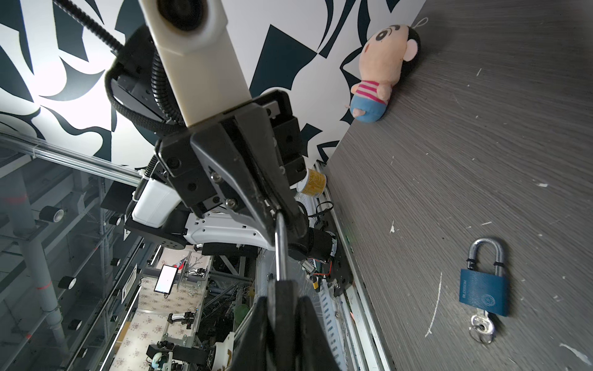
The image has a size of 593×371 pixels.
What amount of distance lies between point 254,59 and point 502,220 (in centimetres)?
56.9

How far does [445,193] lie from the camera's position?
0.29m

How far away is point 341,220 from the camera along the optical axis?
49.5cm

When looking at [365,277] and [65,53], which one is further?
[65,53]

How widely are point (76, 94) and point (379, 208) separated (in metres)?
0.80

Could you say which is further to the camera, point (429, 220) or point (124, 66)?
point (429, 220)

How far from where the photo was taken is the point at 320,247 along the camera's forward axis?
45.0cm

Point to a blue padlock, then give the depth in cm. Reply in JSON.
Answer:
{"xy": [484, 289], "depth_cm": 21.3}

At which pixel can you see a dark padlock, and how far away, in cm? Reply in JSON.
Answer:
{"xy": [282, 291], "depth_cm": 7.6}

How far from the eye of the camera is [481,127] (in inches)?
10.73

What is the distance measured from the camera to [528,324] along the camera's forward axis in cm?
18.9

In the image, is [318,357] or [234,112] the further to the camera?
[234,112]

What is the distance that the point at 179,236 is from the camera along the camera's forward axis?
0.41 meters

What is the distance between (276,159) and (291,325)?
6.9cm

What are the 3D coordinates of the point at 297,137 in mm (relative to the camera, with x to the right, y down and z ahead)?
(12, -38, 168)

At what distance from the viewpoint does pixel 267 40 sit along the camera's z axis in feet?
1.72

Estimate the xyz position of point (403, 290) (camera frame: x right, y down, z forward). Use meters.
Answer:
(0.178, 0.142, 0.306)

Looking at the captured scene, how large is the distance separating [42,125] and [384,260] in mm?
943

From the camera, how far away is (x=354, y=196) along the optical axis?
0.48 m
